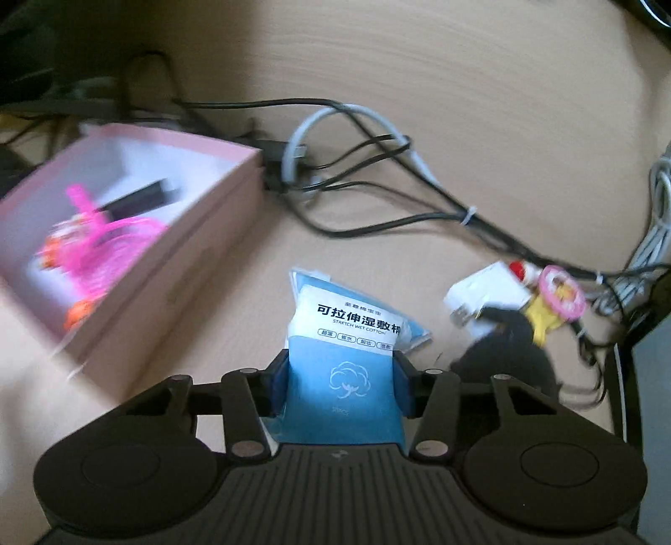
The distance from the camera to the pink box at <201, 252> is 19.1 cm.
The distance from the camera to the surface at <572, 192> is 22.6 cm.
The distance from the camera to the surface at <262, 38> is 23.7 cm.
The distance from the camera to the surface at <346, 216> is 28.1 cm.
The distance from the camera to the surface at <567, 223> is 24.6 cm.
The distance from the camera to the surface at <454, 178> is 27.1 cm.
